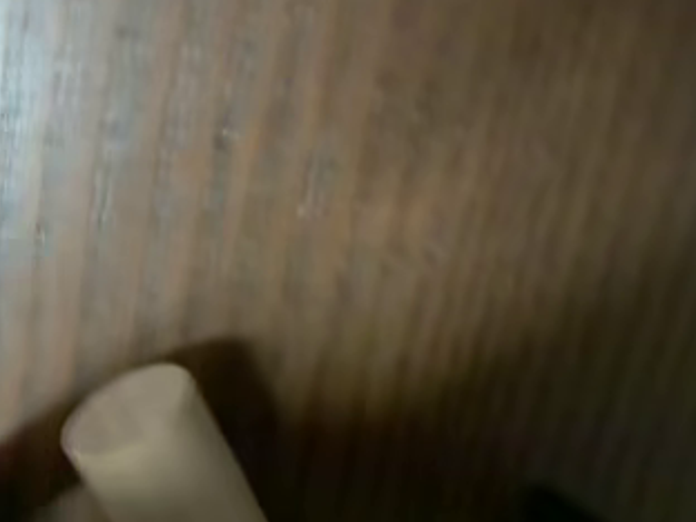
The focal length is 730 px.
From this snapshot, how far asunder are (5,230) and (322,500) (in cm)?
5.4

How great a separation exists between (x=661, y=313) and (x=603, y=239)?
0.043 ft

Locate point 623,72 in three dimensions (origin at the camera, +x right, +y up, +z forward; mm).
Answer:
(31, 22, 89)

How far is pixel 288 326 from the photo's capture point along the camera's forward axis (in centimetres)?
9.0

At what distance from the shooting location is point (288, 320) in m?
0.090

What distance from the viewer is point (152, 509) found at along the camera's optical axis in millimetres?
75

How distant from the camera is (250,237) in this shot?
86 millimetres

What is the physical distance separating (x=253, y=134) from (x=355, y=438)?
4.2 centimetres

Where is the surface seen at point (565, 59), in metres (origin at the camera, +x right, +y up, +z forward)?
(0.024, 0.023, 0.087)

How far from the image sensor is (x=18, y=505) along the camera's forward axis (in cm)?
9.1

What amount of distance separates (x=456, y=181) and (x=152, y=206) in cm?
3.6

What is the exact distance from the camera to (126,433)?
73 mm

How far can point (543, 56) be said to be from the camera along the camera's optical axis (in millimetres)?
87

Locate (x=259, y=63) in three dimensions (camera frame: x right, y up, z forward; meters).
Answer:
(-0.010, 0.022, 0.081)

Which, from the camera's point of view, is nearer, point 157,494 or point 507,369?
point 157,494

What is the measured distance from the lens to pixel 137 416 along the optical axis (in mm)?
74

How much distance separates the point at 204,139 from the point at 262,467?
4.3 cm

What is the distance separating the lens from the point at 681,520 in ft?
0.353

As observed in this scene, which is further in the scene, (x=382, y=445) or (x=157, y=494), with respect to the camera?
(x=382, y=445)

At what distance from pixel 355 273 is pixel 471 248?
0.047 ft
